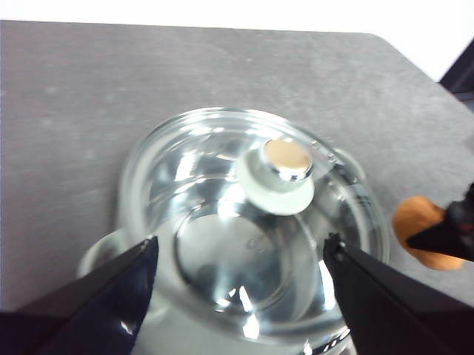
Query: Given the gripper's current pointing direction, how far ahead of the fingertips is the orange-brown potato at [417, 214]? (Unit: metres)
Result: 0.204 metres.
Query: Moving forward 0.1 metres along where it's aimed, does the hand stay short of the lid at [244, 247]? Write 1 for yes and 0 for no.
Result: 1
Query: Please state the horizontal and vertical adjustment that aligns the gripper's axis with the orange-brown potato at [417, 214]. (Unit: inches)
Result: Right: 7.2 inches; down: 3.5 inches.
